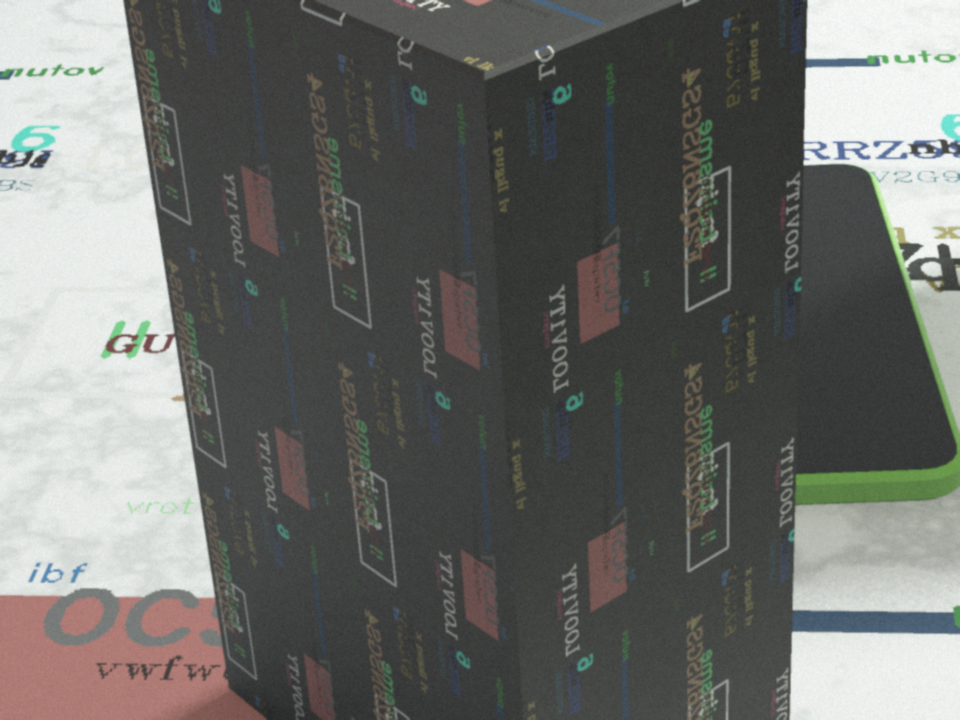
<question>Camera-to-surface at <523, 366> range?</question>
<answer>30.6 centimeters</answer>
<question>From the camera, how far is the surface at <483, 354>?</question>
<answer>30.6 centimeters</answer>
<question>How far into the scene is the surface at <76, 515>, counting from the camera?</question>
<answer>48.3 centimeters</answer>
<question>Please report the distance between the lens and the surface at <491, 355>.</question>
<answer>30.4 centimeters</answer>
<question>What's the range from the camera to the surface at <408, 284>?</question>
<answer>31.4 centimeters</answer>
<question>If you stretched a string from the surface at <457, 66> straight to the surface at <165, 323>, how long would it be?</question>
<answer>28.5 centimeters</answer>
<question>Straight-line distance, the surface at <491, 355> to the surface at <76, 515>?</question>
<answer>20.5 centimeters</answer>
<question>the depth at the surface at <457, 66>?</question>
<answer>28.4 centimeters</answer>
